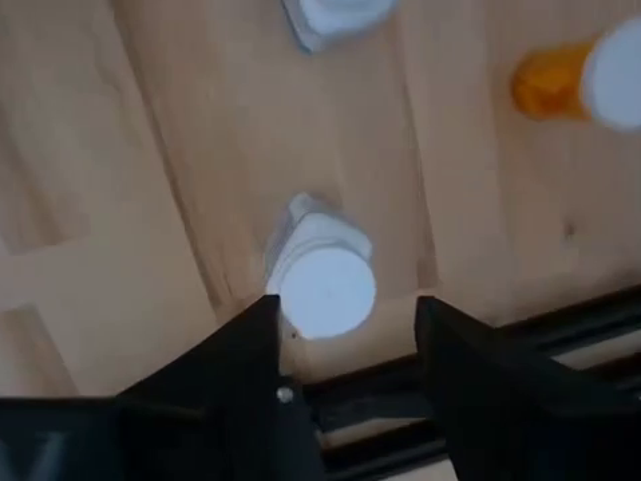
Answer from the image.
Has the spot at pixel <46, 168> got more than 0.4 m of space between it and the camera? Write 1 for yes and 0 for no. 0
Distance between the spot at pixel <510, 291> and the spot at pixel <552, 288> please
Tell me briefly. Approximately 0.030 m.
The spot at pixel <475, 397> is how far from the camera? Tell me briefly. Depth: 0.077 m.
